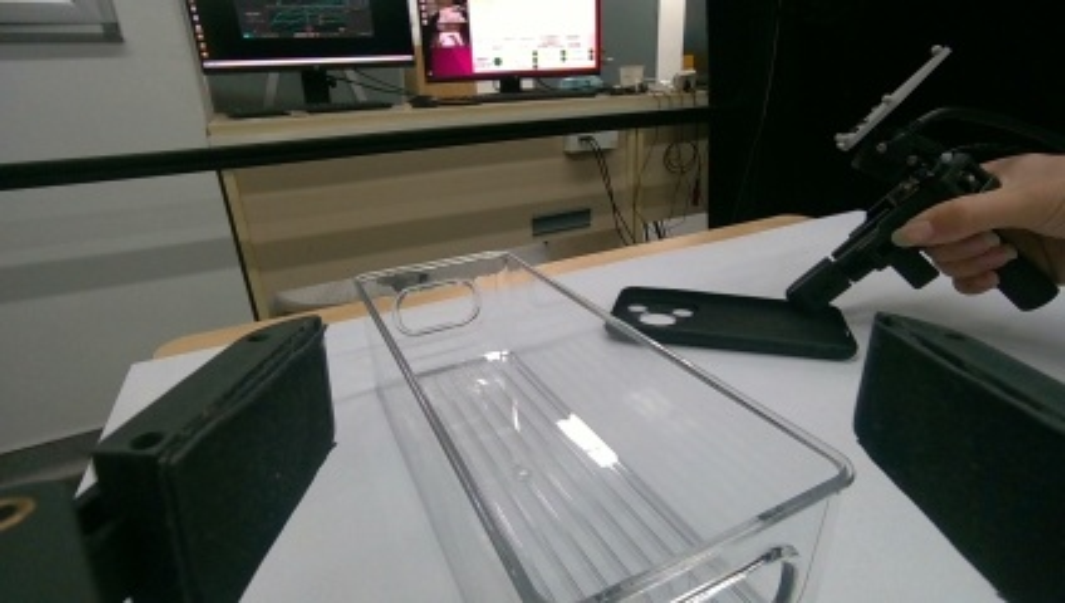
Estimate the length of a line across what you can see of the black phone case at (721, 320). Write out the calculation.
Real span ≈ 16.6 cm
Edges: (614, 310), (849, 334)
Apparent span = √((849 - 614)² + (334 - 310)²) = 236 px
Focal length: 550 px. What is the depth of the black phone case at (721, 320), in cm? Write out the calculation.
Depth = focal length · real span / apparent span = 550 · 16.6 / 236 = 38.7 cm
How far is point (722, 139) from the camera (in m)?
1.529
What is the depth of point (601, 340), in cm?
26.1
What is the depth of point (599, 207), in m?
1.767
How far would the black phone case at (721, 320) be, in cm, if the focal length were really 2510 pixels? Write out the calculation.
Depth = focal length · real span / apparent span = 2510 · 16.6 / 236 = 176.6 cm
